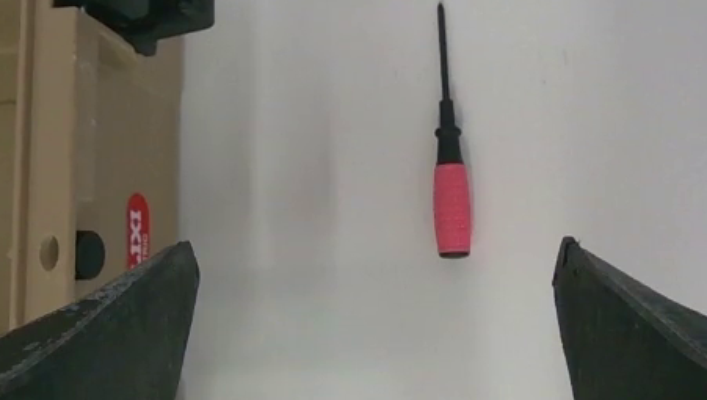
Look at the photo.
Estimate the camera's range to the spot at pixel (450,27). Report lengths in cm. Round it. Approx. 43 centimetres
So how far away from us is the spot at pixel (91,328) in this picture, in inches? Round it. Approx. 4 inches
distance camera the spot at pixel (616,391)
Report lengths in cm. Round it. Approx. 11 centimetres
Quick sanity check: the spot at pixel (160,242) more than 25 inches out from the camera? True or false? False
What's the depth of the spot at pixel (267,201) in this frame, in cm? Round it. Approx. 44 centimetres
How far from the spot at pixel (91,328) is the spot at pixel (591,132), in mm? Approx. 364 millimetres
